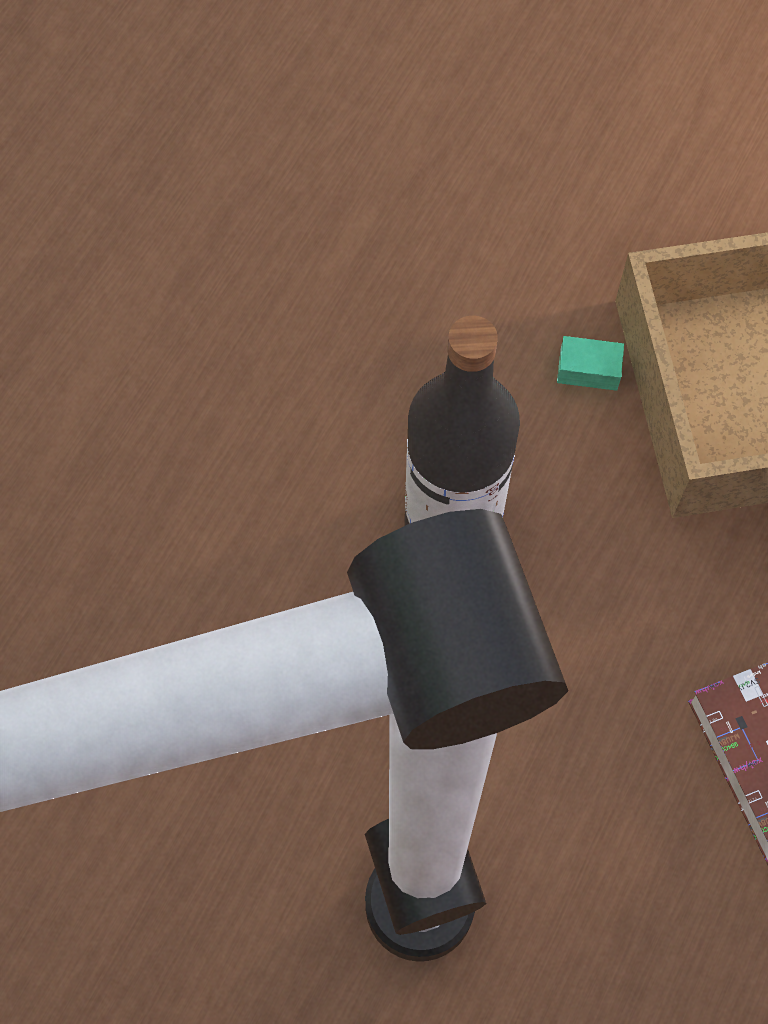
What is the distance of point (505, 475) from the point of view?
1.086 m

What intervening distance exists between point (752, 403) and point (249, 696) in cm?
81.8

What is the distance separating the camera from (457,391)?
0.989 metres

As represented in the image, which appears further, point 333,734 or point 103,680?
point 333,734

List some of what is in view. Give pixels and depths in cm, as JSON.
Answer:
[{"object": "bottle", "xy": [461, 430], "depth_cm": 101.7}]

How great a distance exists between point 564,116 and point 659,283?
8.20 inches

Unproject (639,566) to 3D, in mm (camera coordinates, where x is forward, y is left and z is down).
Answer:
(1214, -199, 43)

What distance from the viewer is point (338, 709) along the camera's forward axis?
21.08 inches

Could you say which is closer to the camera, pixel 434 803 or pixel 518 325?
pixel 434 803

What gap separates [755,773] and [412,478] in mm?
327

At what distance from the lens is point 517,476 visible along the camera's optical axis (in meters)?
1.244

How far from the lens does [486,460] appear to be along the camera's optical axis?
1.039m

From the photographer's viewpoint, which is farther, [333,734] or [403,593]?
[333,734]

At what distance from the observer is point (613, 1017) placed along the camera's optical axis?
108.5 cm

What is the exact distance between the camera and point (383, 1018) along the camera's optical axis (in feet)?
3.557

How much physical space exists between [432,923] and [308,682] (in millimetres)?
482

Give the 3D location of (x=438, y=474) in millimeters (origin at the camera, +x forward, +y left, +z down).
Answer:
(1057, -37, -25)

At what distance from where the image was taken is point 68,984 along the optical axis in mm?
1093
